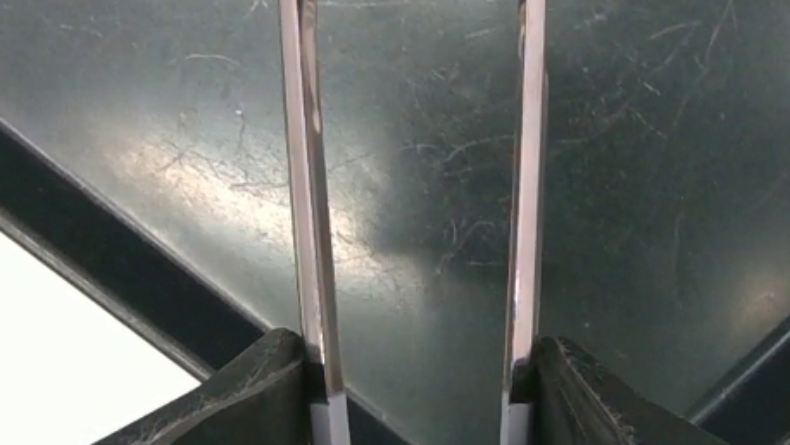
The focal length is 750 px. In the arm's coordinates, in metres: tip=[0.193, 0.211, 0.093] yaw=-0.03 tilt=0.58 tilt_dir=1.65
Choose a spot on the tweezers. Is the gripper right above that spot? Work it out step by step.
Tweezers: pixel (318, 252)
Spot straight below the gripper: (441, 232)
Gap right in the picture ~ -0.017 m
Gap up in the picture ~ 0.023 m (measured in the arm's xy plane; from this camera angle, the point appears below the landing spot)
Picture right, in the arm's axes = (cos(yaw), sin(yaw)) = (cos(-0.03), sin(-0.03)) = (1.000, -0.030)
Picture up, in the arm's axes = (-sin(yaw), cos(yaw)) = (0.030, 1.000)
Move = gap right * picture right + gap up * picture up = -0.017 * (1.000, -0.030) + 0.023 * (0.030, 1.000) = (-0.016, 0.024) m
Goal = tip + move = (0.193, 0.211) + (-0.016, 0.024) = (0.177, 0.235) m
Length of the move = sqrt((-0.016)**2 + 0.024**2) = 0.029 m
Lined up (within 0.02 m)? 0.029 >= 0.02, so no
